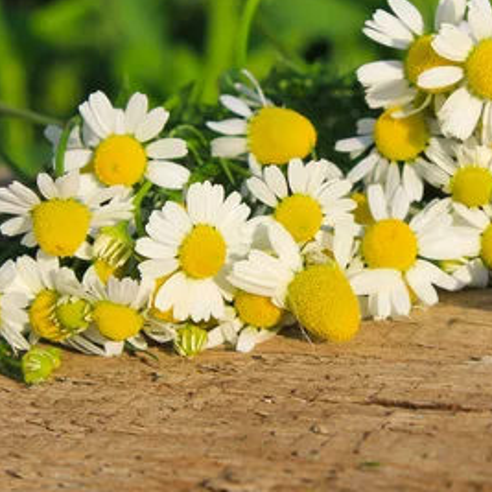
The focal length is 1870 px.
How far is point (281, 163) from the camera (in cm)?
27.9
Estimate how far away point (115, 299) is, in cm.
26.8
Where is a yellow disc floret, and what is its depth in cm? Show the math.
Pixel: (325, 303)
Edges: (304, 269), (349, 339)
Apparent size = √((349 − 304)² + (339 − 269)²) = 83 px
Real size ≈ 1.2 cm
Depth = focal length × real size ÷ apparent size = 1870 × 1.2 ÷ 83 = 27.0 cm
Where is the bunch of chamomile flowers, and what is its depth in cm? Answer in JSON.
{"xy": [389, 209], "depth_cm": 27.6}
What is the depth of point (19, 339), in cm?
27.4
